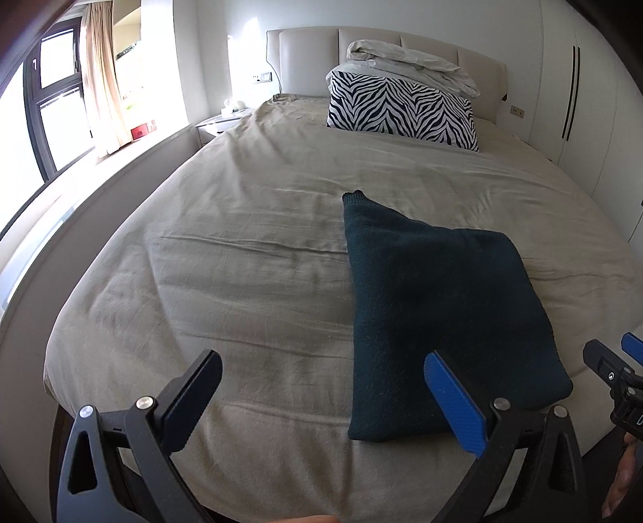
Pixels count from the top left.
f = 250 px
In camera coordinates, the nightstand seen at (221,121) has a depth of 137.5 cm.
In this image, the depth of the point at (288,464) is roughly 14.4 cm.
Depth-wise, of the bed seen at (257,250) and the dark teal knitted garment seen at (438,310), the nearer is the dark teal knitted garment.
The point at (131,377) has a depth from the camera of 17.8 cm.
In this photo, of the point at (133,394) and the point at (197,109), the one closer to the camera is the point at (133,394).
